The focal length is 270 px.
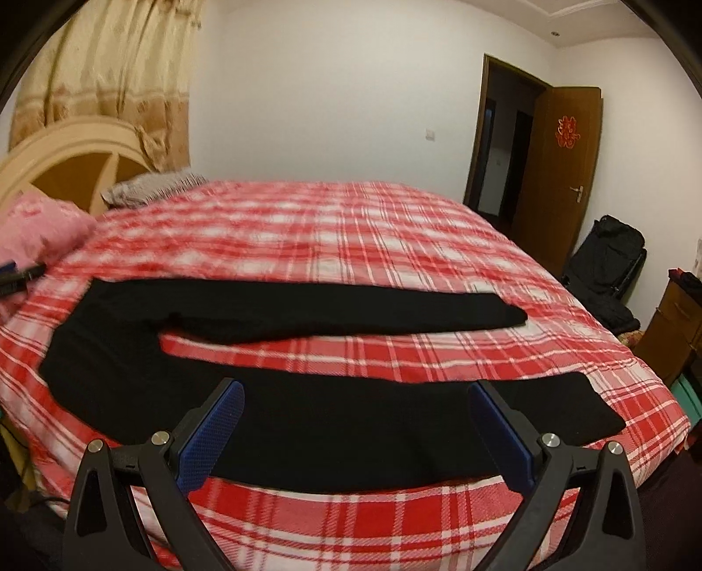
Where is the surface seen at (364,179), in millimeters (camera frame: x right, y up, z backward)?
(99, 1083, -2213)

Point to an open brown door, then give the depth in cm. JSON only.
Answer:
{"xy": [557, 175], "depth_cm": 180.0}

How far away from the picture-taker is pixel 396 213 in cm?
95.9

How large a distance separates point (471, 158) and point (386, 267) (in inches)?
89.59

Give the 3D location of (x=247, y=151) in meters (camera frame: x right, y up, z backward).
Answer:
(-0.940, 1.332, -1.984)

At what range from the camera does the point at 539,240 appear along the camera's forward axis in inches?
86.56

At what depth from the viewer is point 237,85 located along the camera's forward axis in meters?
1.62

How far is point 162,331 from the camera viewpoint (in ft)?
1.06

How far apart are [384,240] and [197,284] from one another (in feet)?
1.51

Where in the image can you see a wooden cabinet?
(676, 330)

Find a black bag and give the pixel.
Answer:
(605, 268)

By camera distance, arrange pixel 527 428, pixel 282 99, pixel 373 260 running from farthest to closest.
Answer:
pixel 282 99 > pixel 373 260 > pixel 527 428

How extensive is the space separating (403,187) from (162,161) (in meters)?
1.59

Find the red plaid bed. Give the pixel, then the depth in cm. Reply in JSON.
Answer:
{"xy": [351, 229], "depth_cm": 73.9}

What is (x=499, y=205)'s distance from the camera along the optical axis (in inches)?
148.56

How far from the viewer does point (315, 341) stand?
0.35 meters

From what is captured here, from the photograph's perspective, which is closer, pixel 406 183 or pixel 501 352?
pixel 501 352

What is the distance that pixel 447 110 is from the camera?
187.3 centimetres

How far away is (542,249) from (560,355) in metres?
2.51

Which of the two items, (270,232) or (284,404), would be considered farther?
(270,232)

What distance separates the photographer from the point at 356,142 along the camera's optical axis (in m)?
2.04
